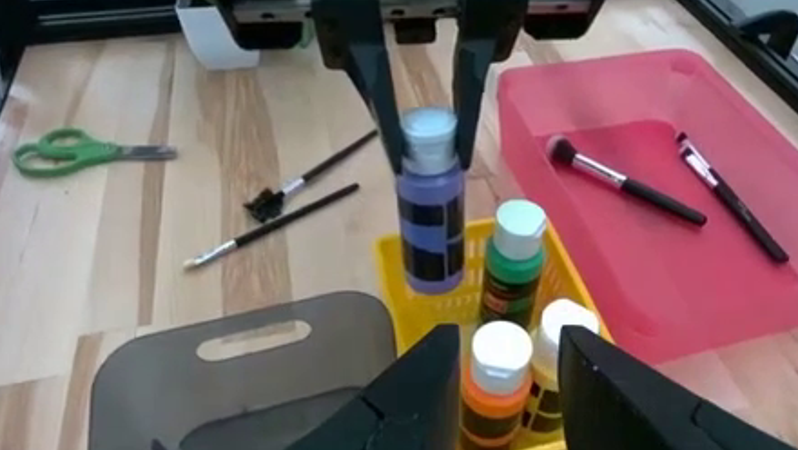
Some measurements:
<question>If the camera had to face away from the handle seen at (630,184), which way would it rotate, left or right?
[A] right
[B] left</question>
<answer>B</answer>
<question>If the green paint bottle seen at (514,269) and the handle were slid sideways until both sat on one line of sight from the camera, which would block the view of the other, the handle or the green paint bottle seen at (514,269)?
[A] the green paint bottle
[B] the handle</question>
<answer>A</answer>
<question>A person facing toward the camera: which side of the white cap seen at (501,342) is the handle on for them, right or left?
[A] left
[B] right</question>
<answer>A</answer>
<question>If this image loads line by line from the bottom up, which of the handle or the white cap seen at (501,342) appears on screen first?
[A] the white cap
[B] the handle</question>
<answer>A</answer>
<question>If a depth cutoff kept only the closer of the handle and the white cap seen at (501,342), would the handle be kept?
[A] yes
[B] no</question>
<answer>B</answer>
